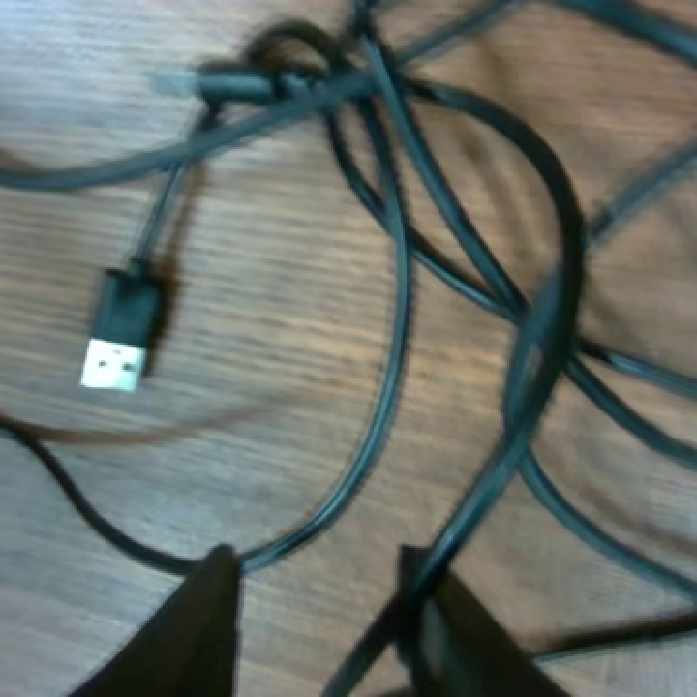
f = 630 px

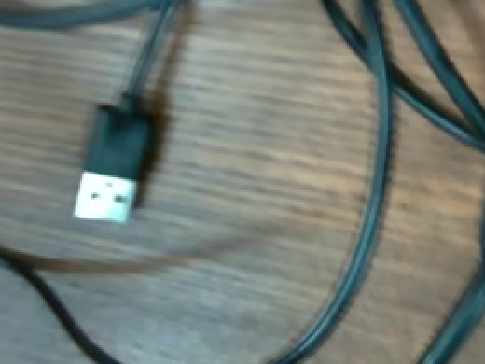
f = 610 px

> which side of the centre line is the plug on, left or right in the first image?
left
